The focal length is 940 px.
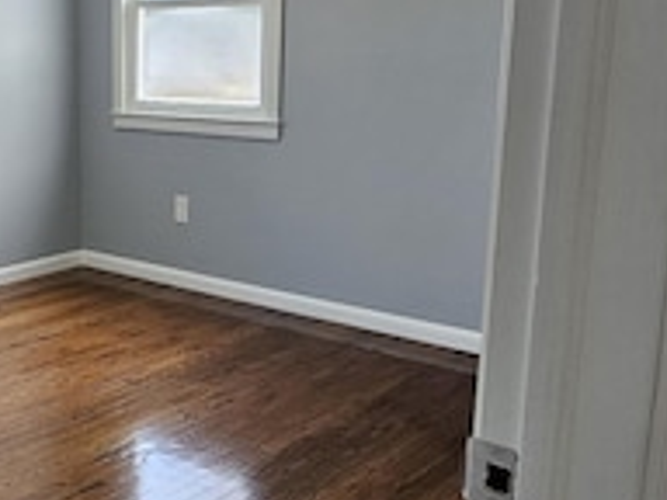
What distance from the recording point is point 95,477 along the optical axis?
2576 millimetres

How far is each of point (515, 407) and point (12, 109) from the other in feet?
13.2

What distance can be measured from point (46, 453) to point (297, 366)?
3.80ft

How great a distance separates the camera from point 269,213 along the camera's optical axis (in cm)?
427

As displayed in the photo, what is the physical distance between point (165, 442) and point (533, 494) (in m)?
2.22

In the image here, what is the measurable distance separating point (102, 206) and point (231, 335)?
128 cm

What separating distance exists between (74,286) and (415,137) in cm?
181

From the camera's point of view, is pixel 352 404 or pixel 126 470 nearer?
pixel 126 470

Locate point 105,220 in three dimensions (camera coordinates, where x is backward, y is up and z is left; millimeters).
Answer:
(-4769, 153, 1196)

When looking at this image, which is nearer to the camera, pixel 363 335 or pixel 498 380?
pixel 498 380

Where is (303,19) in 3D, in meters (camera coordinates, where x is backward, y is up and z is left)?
(-4.01, 0.97, 0.15)

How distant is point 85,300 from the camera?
4284mm

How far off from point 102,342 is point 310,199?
3.61ft

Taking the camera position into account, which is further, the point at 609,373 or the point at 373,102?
the point at 373,102

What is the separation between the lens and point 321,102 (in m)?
4.04

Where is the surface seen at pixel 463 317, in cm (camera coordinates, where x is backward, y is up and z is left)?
(-387, -26, -46)

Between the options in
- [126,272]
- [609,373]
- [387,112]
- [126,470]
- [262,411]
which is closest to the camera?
[609,373]

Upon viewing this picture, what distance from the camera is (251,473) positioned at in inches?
106

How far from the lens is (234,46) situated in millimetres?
4281

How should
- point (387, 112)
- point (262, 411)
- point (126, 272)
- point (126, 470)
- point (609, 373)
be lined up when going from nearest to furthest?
point (609, 373) < point (126, 470) < point (262, 411) < point (387, 112) < point (126, 272)

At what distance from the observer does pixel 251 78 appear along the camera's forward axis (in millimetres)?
4276

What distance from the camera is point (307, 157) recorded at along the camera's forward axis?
13.5 feet

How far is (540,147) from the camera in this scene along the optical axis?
0.71m
